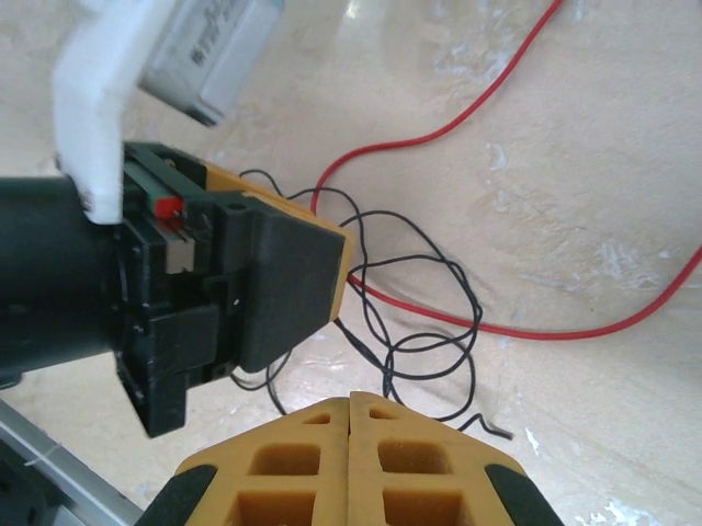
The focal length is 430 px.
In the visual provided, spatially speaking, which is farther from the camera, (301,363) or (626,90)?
(301,363)

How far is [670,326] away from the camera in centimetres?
17.7

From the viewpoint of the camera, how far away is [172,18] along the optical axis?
10.5 cm

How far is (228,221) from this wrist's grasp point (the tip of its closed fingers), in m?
0.062

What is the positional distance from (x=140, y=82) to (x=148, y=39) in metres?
0.011

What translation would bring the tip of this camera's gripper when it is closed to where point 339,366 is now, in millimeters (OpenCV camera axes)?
(-5, 22, 134)

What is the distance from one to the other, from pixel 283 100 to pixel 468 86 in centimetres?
11.0

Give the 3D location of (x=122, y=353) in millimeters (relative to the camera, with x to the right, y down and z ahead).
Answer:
(-67, 28, 128)

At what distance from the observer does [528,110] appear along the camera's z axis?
20.8 cm

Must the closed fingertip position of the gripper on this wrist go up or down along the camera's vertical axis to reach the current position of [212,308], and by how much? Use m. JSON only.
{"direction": "up", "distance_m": 0.021}

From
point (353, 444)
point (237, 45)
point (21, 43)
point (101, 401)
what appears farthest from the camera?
point (21, 43)

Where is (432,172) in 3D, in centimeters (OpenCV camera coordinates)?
(4.3, -4.5, 22.2)

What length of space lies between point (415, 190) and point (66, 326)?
0.541 feet

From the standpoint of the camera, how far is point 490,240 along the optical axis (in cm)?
20.7

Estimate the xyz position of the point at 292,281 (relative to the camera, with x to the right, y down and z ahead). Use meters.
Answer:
(-0.018, 0.007, 0.142)

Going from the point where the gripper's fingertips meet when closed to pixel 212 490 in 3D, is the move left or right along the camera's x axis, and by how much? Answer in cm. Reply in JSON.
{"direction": "left", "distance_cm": 1.9}

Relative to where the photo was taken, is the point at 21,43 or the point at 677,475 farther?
the point at 21,43

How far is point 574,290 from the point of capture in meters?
0.191

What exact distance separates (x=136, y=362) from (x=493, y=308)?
15.2 centimetres

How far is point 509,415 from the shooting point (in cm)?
19.5

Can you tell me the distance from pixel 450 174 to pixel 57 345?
7.03 inches

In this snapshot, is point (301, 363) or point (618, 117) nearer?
point (618, 117)

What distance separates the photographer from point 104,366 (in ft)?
0.946

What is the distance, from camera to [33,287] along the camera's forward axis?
0.344 feet

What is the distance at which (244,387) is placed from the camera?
245 mm

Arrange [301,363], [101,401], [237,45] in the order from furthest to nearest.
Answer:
[101,401]
[301,363]
[237,45]

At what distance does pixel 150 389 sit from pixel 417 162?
0.544 ft
